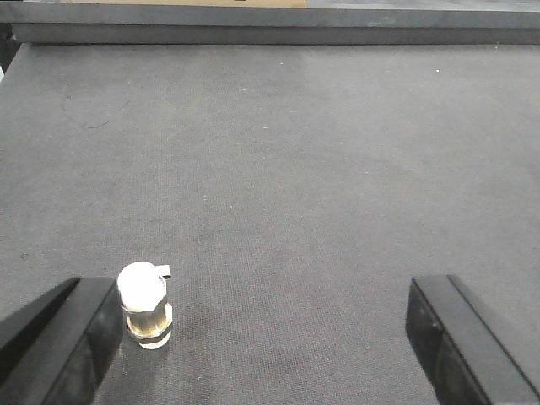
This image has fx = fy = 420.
Prompt: Pixel (336,260) and pixel (32,93): which one is nearer to the camera? Use a full sentence.
Response: Of pixel (336,260) and pixel (32,93), the camera is closer to pixel (336,260).

Prompt: Pixel (514,32) and pixel (81,67): which one is nearer to the camera? Use a full sentence.
Response: Of pixel (514,32) and pixel (81,67), the camera is closer to pixel (81,67).

Prompt: Pixel (432,169) and pixel (365,108): which one is nearer to the camera? Use a full sentence.
Response: Of pixel (432,169) and pixel (365,108), the camera is closer to pixel (432,169).

Prompt: Range to pixel (434,137) (centimeters)? Use a full sentence.
Response: In camera coordinates, pixel (434,137) has a depth of 67.7 cm.

Prompt: How far does pixel (336,260) sit from pixel (365,108) (centimeters)? Use a full sentence.
Response: The distance of pixel (365,108) from pixel (336,260) is about 34.7 cm.

